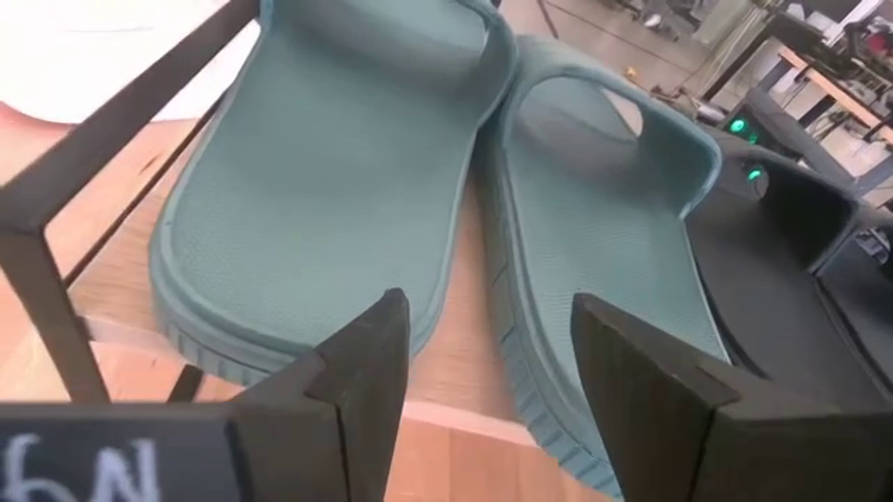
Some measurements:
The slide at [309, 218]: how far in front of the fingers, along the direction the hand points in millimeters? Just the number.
35

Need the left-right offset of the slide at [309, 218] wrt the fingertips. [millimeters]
left: 51

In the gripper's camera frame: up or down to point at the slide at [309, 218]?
up

